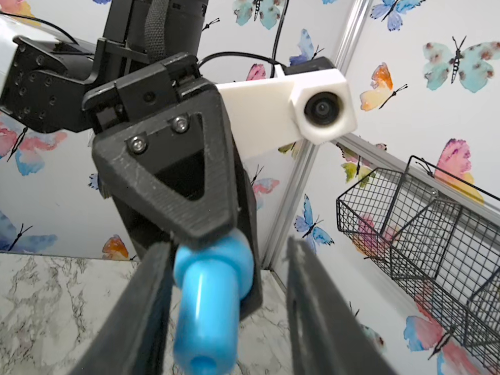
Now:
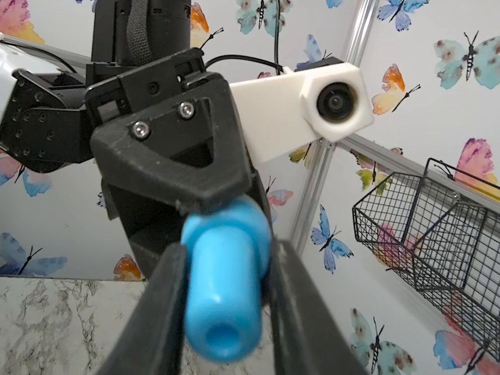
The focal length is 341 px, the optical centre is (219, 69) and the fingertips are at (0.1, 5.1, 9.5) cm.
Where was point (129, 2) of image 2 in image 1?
out of view
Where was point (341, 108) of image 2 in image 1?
[327, 114]
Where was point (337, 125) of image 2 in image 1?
[323, 130]
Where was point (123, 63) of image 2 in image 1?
[133, 47]
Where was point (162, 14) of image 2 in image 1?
[180, 10]
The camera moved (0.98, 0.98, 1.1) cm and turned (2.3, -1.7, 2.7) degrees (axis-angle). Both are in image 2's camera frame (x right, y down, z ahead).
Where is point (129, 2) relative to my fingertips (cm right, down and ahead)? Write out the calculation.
Same point in image 1: out of view, so can't triangulate
Depth ≈ 22.7 cm
Right of the camera ≈ -6.0 cm
Down from the camera ≈ -4.2 cm
Offset = (right, down, depth) − fingertips = (-6.0, -4.2, 22.7) − (0.1, 5.1, 9.5) = (-6.1, -9.3, 13.2) cm
If I closed now, would that point be between the fingertips? no
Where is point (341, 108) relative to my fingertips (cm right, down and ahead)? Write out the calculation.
Same point in image 1: (327, 114)
Lens distortion: small, but non-square pixels can throw off triangulation
Depth ≈ 16.8 cm
Right of the camera = (x − centre x) × depth ÷ focal length = (341 − 219) × 16.8 ÷ 341 = 6.0 cm
Down from the camera = (y − centre y) × depth ÷ focal length = (108 − 69) × 16.8 ÷ 341 = 1.9 cm
Offset = (right, down, depth) − fingertips = (6.0, 1.9, 16.8) − (0.1, 5.1, 9.5) = (5.9, -3.2, 7.3) cm
If I closed now, would that point be between the fingertips? no
